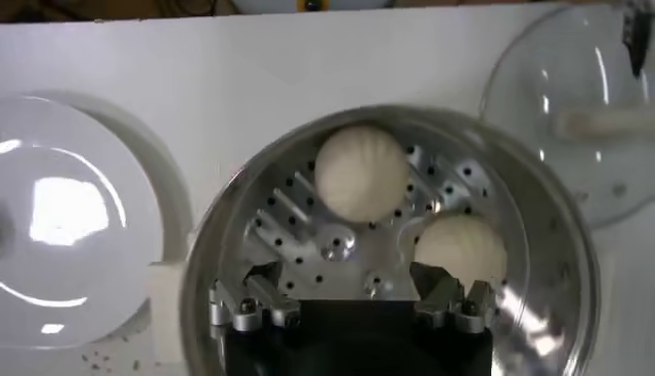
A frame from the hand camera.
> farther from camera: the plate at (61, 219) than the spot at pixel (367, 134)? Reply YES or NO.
YES.
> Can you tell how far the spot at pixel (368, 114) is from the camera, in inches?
8.5 in.
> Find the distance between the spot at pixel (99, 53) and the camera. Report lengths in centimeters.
40.6 cm.
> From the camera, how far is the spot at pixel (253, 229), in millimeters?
298 mm.
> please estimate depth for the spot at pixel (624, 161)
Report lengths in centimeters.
45.2 cm.
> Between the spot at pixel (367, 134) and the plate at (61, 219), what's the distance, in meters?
0.419 m.
